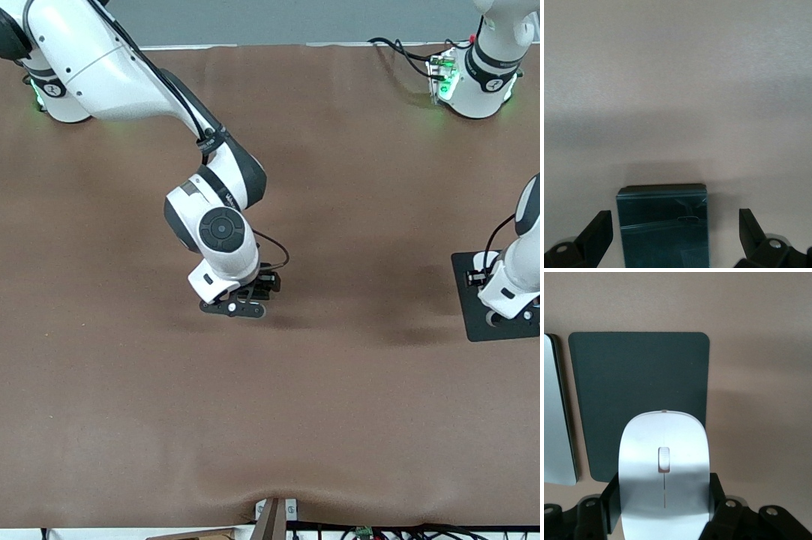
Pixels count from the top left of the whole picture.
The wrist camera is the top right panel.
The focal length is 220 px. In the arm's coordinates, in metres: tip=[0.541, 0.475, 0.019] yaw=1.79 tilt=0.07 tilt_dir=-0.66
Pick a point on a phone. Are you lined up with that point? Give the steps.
Phone: at (663, 222)
Where the gripper would land: (675, 213)
Gap right in the picture ≈ -0.008 m
Gap up in the picture ≈ -0.003 m
Picture right, in the arm's axes = (cos(yaw), sin(yaw)) = (cos(1.79), sin(1.79)) = (-0.217, 0.976)
Picture up, in the arm's axes = (-sin(yaw), cos(yaw)) = (-0.976, -0.217)
Move = gap right × picture right + gap up × picture up = -0.008 × (-0.217, 0.976) + (-0.003) × (-0.976, -0.217) = (0.005, -0.007) m
Target = tip + move = (0.541, 0.475) + (0.005, -0.007) = (0.546, 0.468) m
Distance to move = √(0.005² + (-0.007)²) = 0.009 m
Lined up (within 0.02 m)? 0.009 < 0.02, so yes
